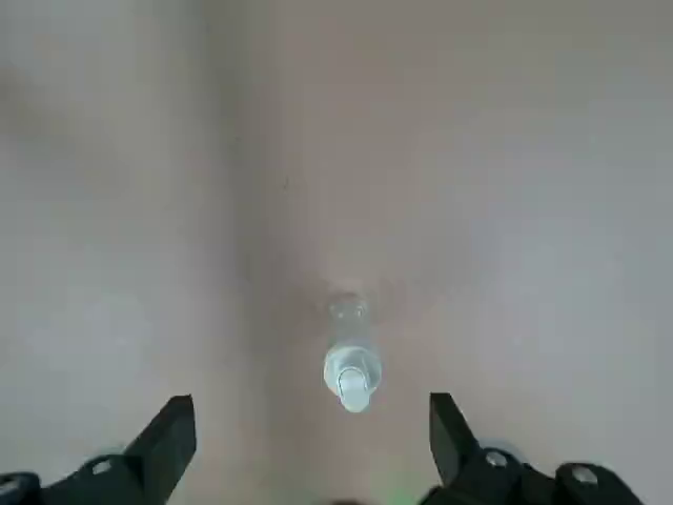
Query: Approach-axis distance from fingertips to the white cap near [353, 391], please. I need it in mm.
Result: Around 229 millimeters to go.
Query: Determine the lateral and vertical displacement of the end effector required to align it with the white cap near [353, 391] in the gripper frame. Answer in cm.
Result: Aligning the claw with the white cap near [353, 391] in gripper coordinates takes 2.3 centimeters right and 10.6 centimeters down.
